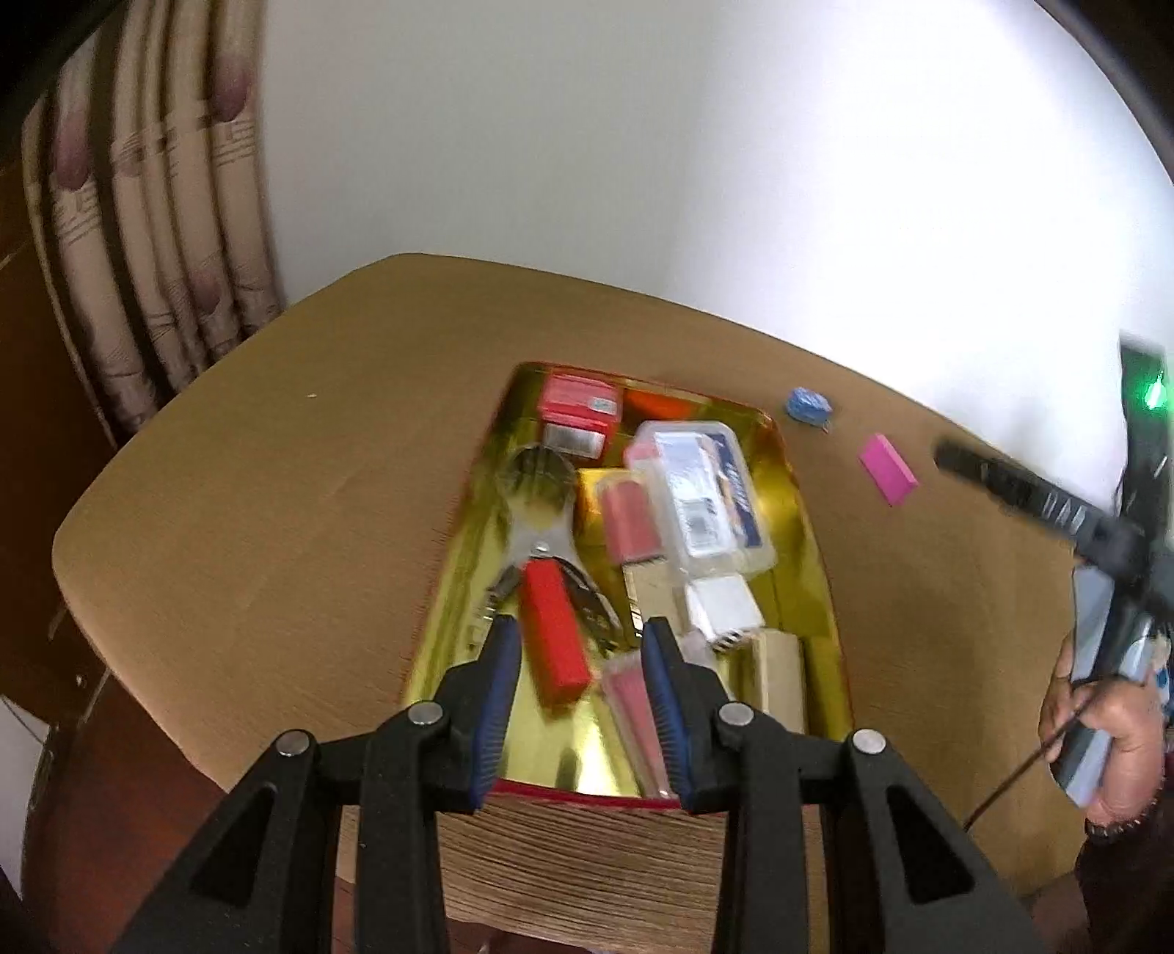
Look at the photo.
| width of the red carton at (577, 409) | 4.9 centimetres. |
